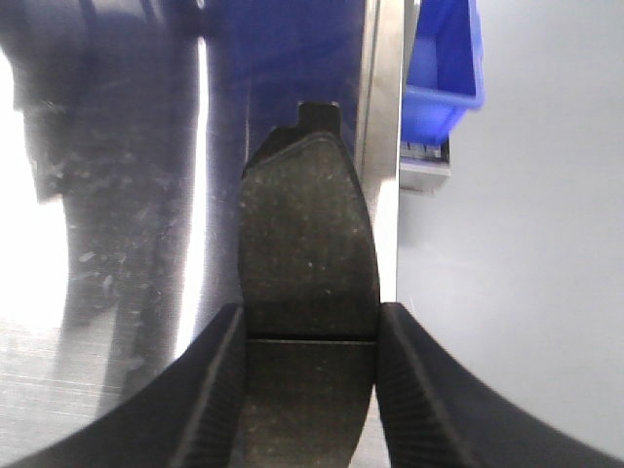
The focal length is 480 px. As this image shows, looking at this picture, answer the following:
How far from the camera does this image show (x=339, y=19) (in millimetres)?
421

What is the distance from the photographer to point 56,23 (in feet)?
1.422

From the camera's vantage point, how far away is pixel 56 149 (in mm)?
374

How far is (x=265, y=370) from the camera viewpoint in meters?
0.120

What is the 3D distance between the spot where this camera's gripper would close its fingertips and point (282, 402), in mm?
18

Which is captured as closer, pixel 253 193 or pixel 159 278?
pixel 253 193

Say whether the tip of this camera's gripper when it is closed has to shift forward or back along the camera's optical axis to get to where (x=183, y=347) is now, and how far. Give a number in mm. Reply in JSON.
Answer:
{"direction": "forward", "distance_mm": 187}

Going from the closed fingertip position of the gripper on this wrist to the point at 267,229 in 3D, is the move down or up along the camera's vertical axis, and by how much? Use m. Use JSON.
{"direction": "up", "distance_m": 0.027}

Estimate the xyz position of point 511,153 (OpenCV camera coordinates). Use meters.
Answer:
(0.502, -0.162, 1.217)

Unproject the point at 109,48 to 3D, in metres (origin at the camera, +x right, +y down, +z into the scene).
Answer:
(-0.173, -0.146, 0.417)

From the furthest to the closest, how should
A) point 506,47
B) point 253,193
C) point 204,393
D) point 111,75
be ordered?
point 506,47 → point 111,75 → point 253,193 → point 204,393

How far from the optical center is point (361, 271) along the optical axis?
0.116m

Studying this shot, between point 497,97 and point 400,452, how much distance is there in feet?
4.352

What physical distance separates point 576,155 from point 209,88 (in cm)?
110.1

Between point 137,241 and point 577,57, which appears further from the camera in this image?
point 577,57

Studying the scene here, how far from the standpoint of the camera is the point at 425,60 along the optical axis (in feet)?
3.487

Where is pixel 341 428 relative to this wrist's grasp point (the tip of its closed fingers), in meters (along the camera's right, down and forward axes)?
(0.008, 0.024, 0.004)

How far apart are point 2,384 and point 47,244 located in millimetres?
94

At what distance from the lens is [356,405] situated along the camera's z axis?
0.123 meters

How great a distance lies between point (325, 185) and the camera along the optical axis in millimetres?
114

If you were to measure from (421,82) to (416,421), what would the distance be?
106.2 cm

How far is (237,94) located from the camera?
391mm

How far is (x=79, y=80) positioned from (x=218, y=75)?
11.6 cm

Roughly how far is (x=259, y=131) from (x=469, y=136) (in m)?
0.981

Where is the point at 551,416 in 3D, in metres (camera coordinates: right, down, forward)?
(0.452, 0.376, 0.917)

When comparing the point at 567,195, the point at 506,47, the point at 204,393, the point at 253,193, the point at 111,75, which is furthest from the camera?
the point at 506,47
